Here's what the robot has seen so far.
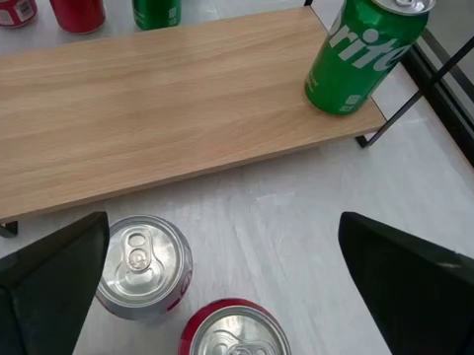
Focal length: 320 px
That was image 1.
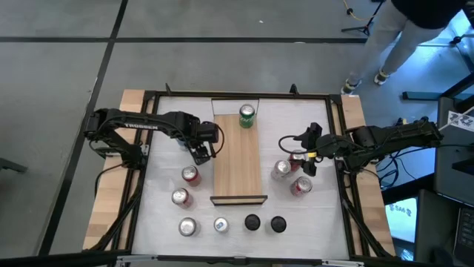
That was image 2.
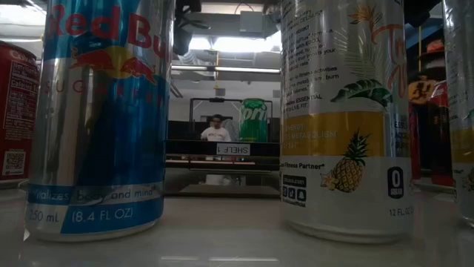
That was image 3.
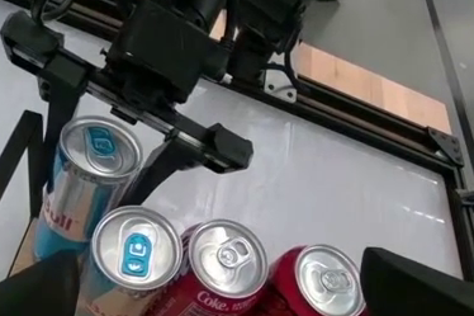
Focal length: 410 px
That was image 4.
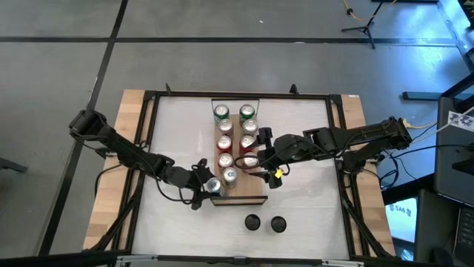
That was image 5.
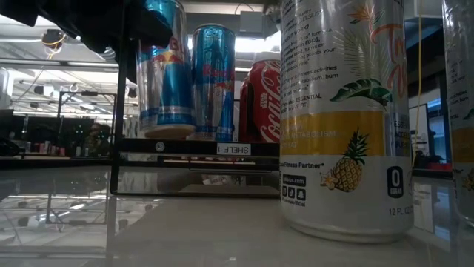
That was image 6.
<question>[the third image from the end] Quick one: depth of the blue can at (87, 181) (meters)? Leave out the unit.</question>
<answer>0.236</answer>
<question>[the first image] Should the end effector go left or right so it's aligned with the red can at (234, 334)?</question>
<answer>right</answer>
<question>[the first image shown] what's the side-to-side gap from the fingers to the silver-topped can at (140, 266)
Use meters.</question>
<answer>left: 0.041</answer>
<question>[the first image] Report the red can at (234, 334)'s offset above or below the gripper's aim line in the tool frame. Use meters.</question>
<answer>down: 0.088</answer>
